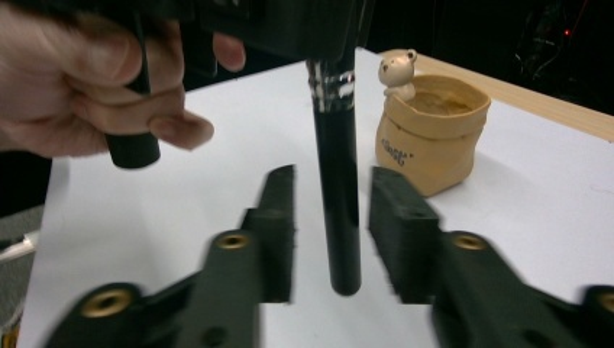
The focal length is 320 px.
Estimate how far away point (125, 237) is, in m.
0.25
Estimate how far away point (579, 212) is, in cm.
23.5
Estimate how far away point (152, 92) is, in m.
0.14
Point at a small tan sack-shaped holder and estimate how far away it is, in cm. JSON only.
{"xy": [429, 129], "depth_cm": 22.4}
